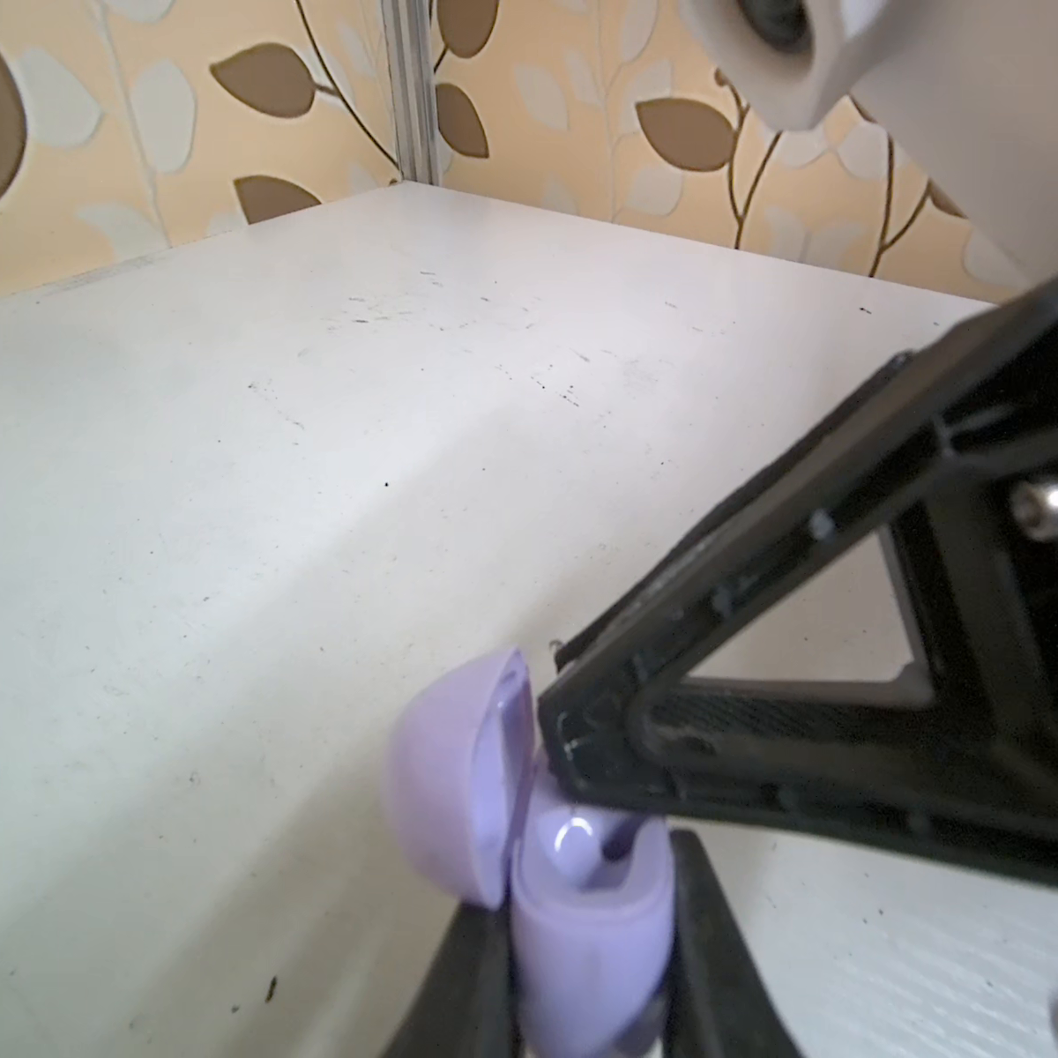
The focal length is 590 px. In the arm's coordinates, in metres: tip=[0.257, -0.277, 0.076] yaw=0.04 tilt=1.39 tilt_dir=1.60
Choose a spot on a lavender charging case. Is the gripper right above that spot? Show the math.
Lavender charging case: pixel (492, 835)
Where the gripper would land: (594, 861)
Offset right in the image ≈ -0.014 m
Offset up in the image ≈ -0.004 m
Image right, in the arm's axes = (cos(yaw), sin(yaw)) = (cos(0.04), sin(0.04)) = (0.999, 0.040)
Image up, in the arm's axes = (-sin(yaw), cos(yaw)) = (-0.040, 0.999)
Move = offset right · image right + offset up · image up = -0.014 · (0.999, 0.040) + (-0.004) · (-0.040, 0.999) = (-0.014, -0.005) m
Goal = tip + move = (0.257, -0.277) + (-0.014, -0.005) = (0.243, -0.282) m
Length of the move = √((-0.014)² + (-0.005)²) = 0.015 m
Lined up (within 0.02 m)? 0.015 < 0.02, so yes
